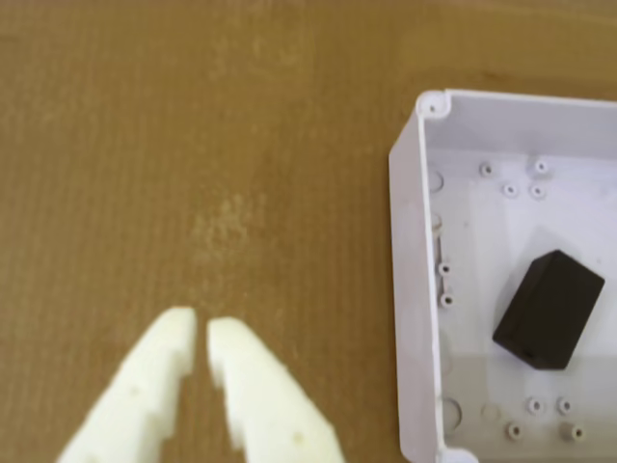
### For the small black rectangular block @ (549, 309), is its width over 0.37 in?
Yes

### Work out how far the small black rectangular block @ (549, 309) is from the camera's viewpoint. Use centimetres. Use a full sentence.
The small black rectangular block @ (549, 309) lies at roughly 24.5 cm from the camera.

